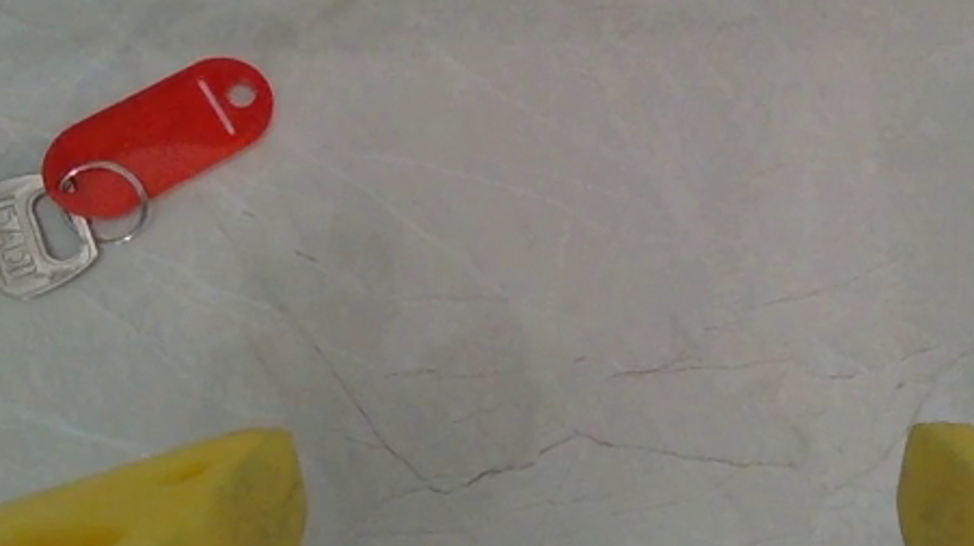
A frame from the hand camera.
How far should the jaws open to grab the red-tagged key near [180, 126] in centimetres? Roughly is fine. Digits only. 2
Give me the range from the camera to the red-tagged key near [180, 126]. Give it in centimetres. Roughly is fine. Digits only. 18
